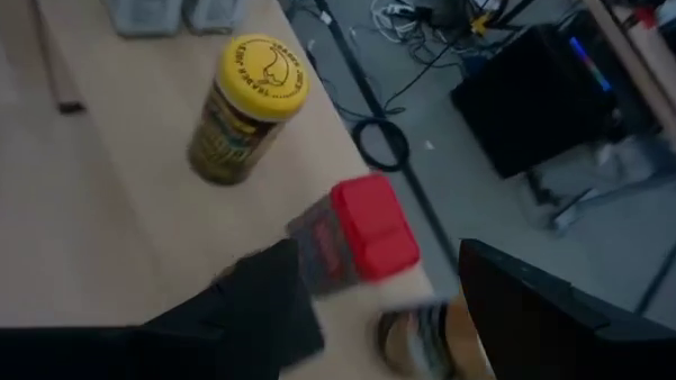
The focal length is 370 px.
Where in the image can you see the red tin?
(359, 231)

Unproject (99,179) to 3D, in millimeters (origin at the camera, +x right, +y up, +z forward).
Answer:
(-238, 11, 368)

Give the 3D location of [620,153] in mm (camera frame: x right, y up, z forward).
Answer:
(1795, 232, 2266)

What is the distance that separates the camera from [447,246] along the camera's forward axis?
5.400 ft

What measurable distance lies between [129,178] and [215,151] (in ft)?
0.21

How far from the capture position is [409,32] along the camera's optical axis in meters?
2.14

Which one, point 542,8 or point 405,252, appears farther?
point 542,8

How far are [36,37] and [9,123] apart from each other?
10.4 cm

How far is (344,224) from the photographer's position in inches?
8.69

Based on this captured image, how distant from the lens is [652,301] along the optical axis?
92.38 inches

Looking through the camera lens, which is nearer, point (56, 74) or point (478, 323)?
point (478, 323)

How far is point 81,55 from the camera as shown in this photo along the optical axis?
0.26 metres

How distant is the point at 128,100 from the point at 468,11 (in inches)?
98.68

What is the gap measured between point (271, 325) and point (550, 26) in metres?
2.13

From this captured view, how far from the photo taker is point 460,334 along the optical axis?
0.672 ft

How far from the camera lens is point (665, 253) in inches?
106.51

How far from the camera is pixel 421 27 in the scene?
221.5 cm

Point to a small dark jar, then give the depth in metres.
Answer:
(415, 338), 0.238 metres

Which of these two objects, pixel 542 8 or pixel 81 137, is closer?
pixel 81 137
